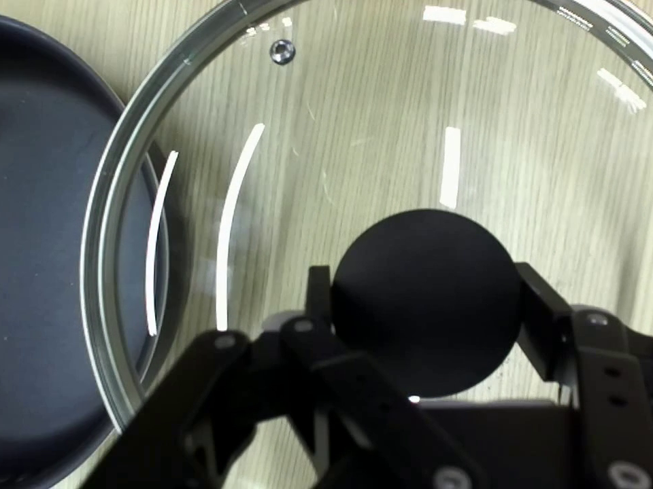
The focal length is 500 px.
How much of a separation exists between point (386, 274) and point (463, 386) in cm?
3.9

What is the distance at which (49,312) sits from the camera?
0.324 meters

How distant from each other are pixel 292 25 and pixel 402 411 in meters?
0.275

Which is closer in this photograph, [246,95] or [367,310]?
[367,310]

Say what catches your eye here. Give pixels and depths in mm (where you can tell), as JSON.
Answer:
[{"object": "clear glass lid", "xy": [364, 136]}, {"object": "pan", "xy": [11, 238], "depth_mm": 329}]

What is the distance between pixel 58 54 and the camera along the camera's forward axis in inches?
10.35

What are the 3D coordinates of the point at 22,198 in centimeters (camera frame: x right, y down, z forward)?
(-20.1, -3.0, 32.8)

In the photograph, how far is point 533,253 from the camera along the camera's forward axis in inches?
11.01

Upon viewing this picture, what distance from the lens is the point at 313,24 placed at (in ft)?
0.985

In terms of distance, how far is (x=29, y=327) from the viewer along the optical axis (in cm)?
32.6

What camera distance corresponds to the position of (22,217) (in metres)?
0.328

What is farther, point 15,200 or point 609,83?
point 15,200

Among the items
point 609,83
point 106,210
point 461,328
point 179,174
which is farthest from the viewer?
point 179,174

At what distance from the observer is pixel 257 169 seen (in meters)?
0.306

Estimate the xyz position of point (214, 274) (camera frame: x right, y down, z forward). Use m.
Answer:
(-0.070, 0.018, 0.310)

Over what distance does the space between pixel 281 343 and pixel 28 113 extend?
0.297m

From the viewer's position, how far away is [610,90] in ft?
0.895

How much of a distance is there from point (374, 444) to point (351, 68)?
25.9 cm
